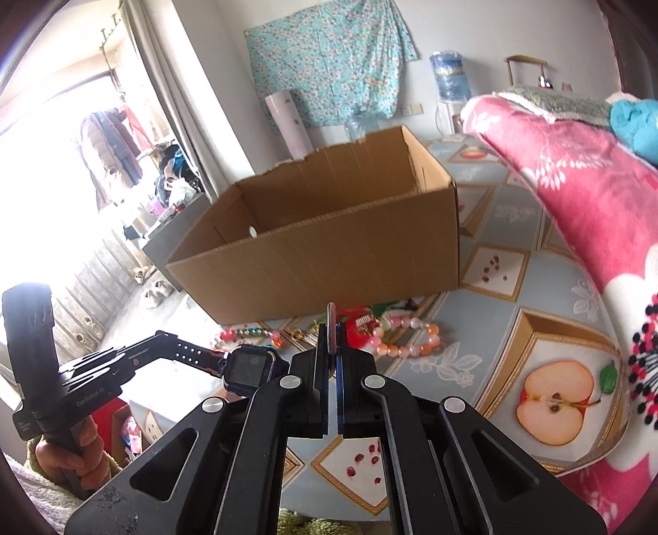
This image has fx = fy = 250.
The box at <329, 255> lies at roughly 0.204 m from the camera.
From the lens, the spot at <449, 312> is about 0.210 m away.
The scene depth at the watch at <251, 368> is 0.167 m.
Checking the spot at <422, 236> against the spot at <174, 419>, the one with less depth is the spot at <422, 236>.
The range from the camera to the spot at <259, 363> is 0.169 m.
The spot at <273, 161> sits deeper in the scene than the spot at <502, 236>, by 1.692 m.
Looking through the camera, the spot at <394, 119> is about 1.773 m away.
